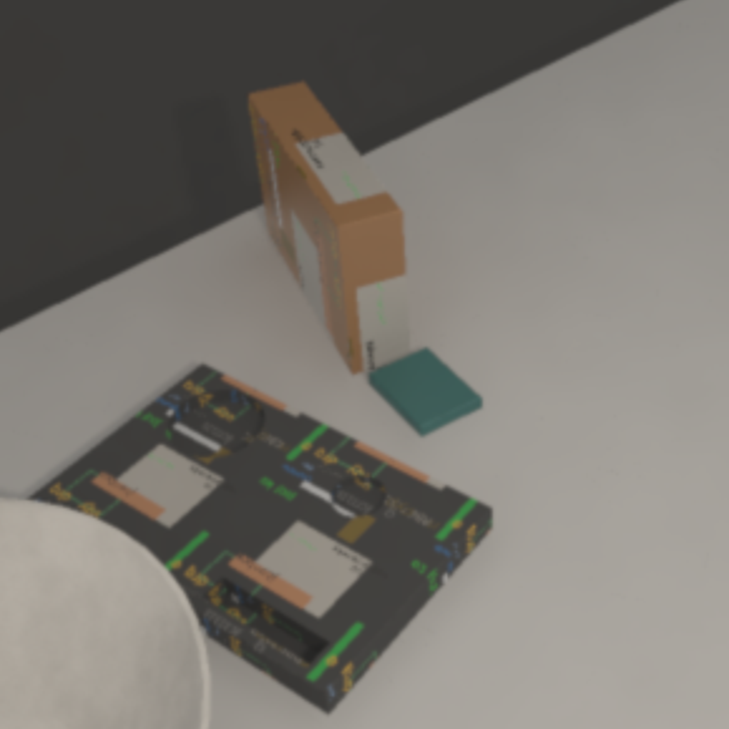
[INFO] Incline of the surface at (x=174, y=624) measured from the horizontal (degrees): 59 degrees
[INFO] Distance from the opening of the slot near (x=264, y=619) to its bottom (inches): 0.6 inches
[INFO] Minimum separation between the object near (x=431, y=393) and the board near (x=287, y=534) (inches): 1.3 inches
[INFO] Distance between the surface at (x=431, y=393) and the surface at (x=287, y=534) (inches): 5.1 inches
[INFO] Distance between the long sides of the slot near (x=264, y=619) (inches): 0.6 inches
